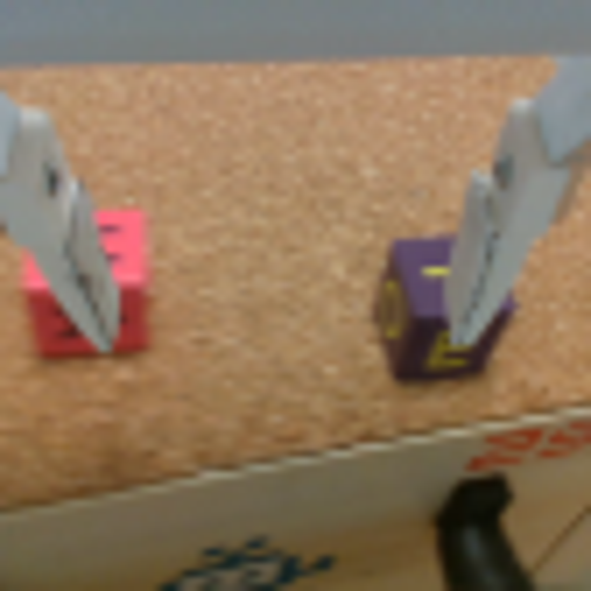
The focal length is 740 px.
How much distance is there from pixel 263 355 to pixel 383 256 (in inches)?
2.72

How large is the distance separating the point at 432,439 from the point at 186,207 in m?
0.13

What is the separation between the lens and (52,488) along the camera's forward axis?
0.707 ft

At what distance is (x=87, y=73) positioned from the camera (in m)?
0.34

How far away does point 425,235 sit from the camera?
303mm

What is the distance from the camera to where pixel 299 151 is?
32.9 centimetres

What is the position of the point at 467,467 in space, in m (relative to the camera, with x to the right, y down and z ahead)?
(0.060, 0.063, 0.272)

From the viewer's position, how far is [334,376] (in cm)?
25.2

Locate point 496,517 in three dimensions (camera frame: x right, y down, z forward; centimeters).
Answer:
(7.7, 8.8, 29.6)

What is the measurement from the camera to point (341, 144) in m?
0.34

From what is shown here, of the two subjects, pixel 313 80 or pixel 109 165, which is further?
pixel 313 80

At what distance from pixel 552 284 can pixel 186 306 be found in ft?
0.47

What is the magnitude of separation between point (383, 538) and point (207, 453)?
115mm

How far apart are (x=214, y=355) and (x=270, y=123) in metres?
0.13

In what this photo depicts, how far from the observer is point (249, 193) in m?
0.31

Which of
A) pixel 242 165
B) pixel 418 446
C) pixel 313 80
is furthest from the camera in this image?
pixel 313 80

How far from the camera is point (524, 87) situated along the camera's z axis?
14.97 inches

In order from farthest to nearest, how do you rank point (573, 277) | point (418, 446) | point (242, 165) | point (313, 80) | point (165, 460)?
1. point (313, 80)
2. point (242, 165)
3. point (573, 277)
4. point (418, 446)
5. point (165, 460)

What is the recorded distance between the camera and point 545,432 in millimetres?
264

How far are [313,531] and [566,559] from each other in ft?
0.61

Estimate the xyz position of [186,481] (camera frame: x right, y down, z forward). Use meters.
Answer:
(-0.035, 0.056, 0.225)

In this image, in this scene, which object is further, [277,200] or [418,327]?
[277,200]

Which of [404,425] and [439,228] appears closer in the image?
[404,425]
